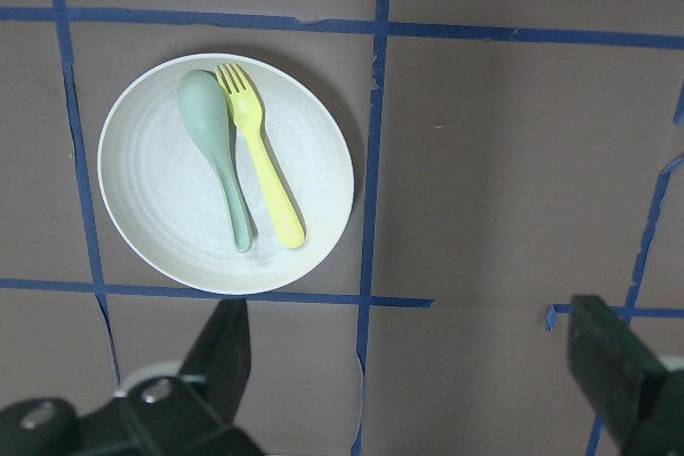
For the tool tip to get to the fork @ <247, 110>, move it 111 millimetres to the left, 39 millimetres up and 263 millimetres forward.
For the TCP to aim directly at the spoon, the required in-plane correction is 141 millimetres to the left and 41 millimetres up.
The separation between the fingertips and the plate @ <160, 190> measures 342 millimetres.
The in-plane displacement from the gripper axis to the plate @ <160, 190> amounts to 192 millimetres to the left and 29 millimetres down.
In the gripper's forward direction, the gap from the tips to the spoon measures 251 millimetres.
